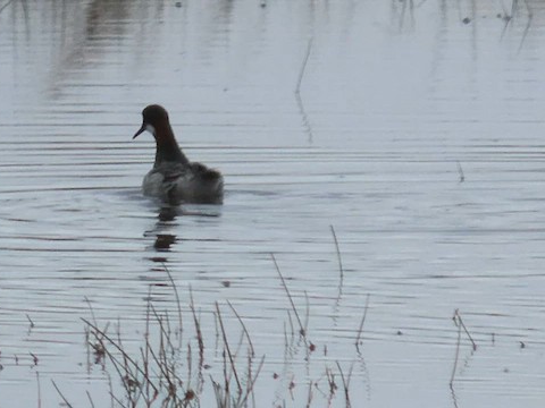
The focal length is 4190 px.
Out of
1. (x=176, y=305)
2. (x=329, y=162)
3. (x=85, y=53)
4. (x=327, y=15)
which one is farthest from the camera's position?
(x=327, y=15)

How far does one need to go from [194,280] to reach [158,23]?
28.8 m

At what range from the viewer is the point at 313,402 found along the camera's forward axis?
15.9 meters

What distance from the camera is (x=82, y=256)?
22.7 metres

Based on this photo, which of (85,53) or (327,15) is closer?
(85,53)

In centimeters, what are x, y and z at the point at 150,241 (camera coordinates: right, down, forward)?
(-69, 22, 2384)

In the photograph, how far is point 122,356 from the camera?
1725cm

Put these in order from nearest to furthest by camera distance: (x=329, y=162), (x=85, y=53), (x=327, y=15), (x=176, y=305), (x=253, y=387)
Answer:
(x=253, y=387) < (x=176, y=305) < (x=329, y=162) < (x=85, y=53) < (x=327, y=15)

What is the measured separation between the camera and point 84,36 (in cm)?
4671

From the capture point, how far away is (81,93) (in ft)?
123

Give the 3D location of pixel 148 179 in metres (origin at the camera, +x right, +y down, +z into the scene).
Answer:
(-0.83, -0.16, 28.06)

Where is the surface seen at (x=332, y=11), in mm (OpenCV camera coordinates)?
(745, -2405, 52347)

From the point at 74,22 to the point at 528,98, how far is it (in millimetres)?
14610

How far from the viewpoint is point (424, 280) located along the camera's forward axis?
20.7 meters

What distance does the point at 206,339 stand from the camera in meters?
18.0

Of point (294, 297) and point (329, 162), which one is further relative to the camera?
point (329, 162)

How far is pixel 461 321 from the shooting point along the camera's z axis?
58.8ft

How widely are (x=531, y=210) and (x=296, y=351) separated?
822cm

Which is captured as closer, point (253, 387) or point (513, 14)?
point (253, 387)

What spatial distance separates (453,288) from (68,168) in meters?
9.81

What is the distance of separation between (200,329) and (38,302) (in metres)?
1.90

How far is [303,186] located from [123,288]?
7.23 metres

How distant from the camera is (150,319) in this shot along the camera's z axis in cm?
1887
